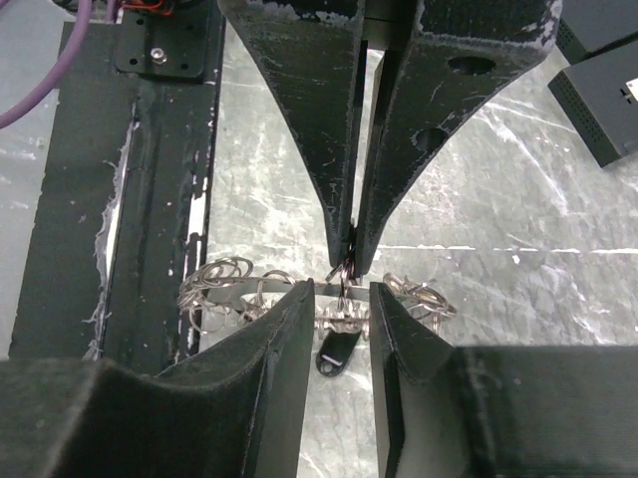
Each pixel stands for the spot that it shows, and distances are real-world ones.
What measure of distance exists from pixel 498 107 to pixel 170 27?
304mm

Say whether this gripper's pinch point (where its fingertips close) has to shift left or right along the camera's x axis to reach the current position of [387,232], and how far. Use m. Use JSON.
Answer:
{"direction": "right", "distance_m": 0.048}

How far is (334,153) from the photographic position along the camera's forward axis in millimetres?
111

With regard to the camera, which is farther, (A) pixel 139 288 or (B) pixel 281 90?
(A) pixel 139 288

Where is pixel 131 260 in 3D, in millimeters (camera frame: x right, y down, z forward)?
(-136, 16, 329)

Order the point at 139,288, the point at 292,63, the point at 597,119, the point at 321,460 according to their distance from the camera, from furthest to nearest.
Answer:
the point at 597,119, the point at 139,288, the point at 321,460, the point at 292,63

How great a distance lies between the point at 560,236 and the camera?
36.5 centimetres

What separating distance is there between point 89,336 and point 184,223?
0.10 m

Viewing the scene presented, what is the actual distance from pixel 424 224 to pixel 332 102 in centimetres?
28.1

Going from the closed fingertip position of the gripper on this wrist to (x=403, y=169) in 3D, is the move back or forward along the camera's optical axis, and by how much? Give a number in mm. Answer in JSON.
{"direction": "back", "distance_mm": 38}

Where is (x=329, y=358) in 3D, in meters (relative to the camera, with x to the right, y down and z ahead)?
(0.008, 0.087, 0.316)

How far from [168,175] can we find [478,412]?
1.150 ft

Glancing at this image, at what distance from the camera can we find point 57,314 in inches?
12.29

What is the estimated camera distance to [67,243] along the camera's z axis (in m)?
0.33

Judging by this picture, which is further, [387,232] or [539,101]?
[539,101]

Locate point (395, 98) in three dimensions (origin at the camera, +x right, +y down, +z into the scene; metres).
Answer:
(0.015, -0.028, 0.084)

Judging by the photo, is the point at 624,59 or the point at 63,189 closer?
the point at 63,189

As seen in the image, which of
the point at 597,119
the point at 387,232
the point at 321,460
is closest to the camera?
the point at 321,460

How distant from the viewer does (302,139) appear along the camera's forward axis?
10.7cm

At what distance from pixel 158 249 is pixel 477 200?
0.26 metres

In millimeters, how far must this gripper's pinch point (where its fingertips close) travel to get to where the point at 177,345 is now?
206

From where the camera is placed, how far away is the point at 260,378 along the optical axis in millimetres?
73

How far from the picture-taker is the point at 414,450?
5.7cm

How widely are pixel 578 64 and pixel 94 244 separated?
17.79 inches

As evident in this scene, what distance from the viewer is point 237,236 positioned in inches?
13.51

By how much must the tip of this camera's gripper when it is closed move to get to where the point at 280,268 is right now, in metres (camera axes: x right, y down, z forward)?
(-0.037, 0.005, 0.189)

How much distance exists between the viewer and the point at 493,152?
0.38 m
